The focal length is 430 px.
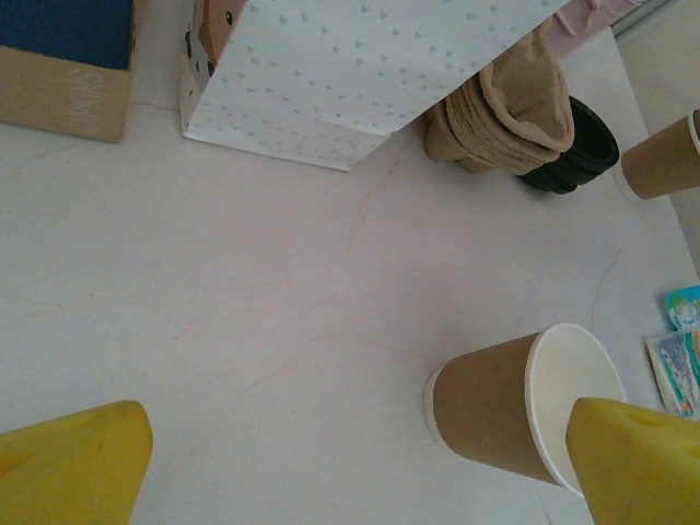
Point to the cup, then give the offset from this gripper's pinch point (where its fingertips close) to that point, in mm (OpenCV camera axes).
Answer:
[492, 405], offset (73, 41, 133)

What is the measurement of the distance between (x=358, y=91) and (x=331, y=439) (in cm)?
18.8

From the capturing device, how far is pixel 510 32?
18.8cm

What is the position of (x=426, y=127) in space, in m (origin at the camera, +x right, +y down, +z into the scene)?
(0.063, -0.113, 0.361)

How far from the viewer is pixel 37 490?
6.3 centimetres

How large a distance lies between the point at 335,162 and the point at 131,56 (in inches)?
5.32

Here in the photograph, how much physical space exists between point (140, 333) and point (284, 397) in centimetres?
8.1

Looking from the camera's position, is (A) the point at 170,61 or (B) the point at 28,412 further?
(A) the point at 170,61

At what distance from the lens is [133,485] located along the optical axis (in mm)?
89

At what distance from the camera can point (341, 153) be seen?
0.902ft

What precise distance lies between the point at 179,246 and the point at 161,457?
4.05 inches

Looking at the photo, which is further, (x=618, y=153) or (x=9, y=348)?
(x=618, y=153)

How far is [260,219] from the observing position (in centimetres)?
25.7

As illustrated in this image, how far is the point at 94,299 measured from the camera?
0.199 metres

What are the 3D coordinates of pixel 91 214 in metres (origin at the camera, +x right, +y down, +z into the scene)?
(-0.127, -0.023, 0.208)

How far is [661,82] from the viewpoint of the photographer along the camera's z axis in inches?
26.79

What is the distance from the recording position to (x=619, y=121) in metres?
0.587

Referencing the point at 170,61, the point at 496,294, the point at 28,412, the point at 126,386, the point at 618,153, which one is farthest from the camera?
the point at 618,153
